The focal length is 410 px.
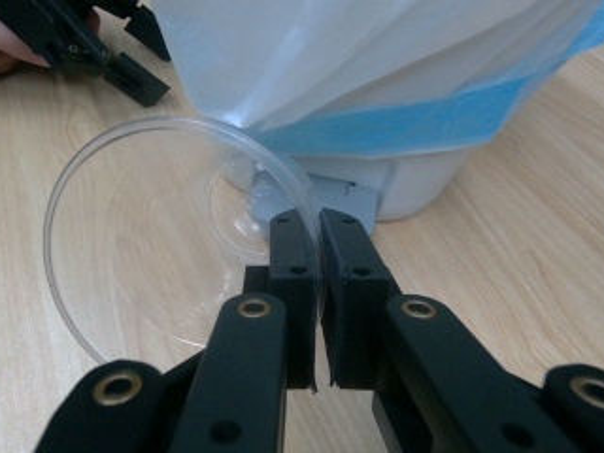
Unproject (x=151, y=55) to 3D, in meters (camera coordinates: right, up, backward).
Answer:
(-0.124, 0.141, -0.329)

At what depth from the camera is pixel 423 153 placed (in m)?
0.200

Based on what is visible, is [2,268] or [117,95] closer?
[2,268]

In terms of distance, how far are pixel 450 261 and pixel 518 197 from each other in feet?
0.258

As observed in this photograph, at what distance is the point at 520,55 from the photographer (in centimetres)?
15.1

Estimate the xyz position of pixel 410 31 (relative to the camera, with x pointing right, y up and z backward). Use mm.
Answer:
(33, 61, -129)

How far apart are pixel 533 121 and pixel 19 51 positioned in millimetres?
372

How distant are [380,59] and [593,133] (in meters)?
0.279

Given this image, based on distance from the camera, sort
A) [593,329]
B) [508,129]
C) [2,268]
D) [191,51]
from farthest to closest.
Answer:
[508,129], [593,329], [2,268], [191,51]

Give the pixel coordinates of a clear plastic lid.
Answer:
(172, 234)

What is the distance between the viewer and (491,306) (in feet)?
0.779

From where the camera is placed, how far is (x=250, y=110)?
0.563 ft

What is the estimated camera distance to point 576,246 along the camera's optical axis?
0.269 metres

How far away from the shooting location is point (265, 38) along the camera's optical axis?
0.143 meters

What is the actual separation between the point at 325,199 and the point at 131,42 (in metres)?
0.235

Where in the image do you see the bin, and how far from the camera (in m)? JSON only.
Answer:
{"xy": [401, 85], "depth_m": 0.158}

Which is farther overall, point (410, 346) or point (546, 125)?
point (546, 125)

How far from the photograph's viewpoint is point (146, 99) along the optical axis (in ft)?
0.926

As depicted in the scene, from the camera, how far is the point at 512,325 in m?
0.232
